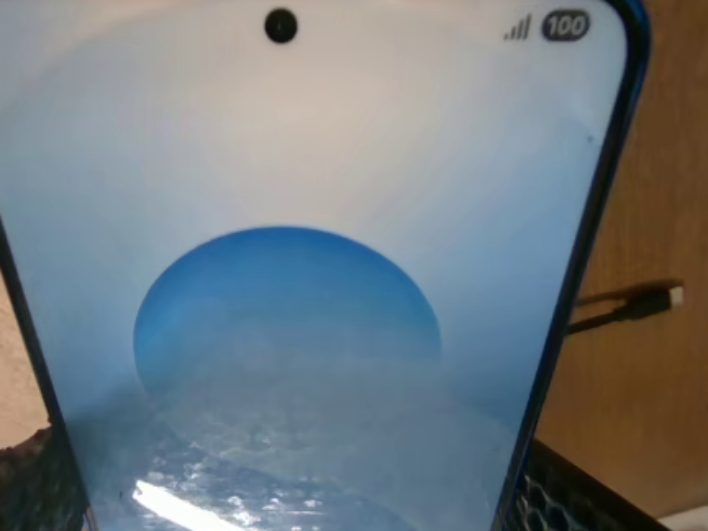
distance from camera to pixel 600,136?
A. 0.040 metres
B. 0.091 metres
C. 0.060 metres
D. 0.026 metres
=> C
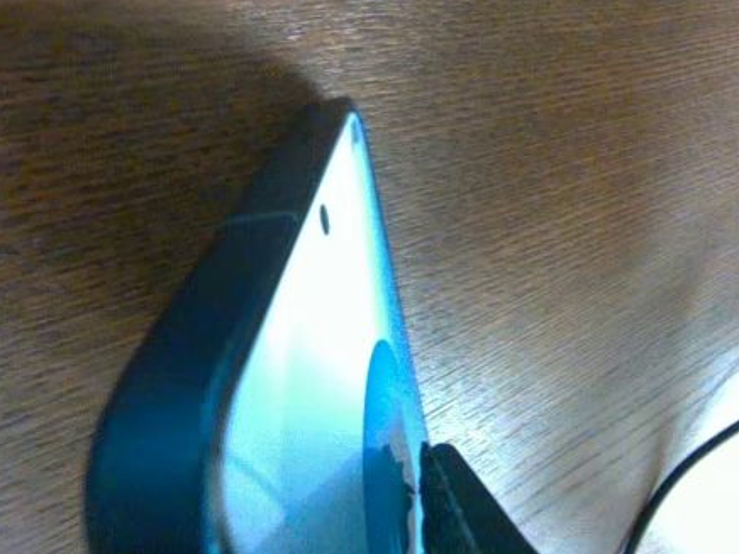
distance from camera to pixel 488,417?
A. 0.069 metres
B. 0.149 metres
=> B
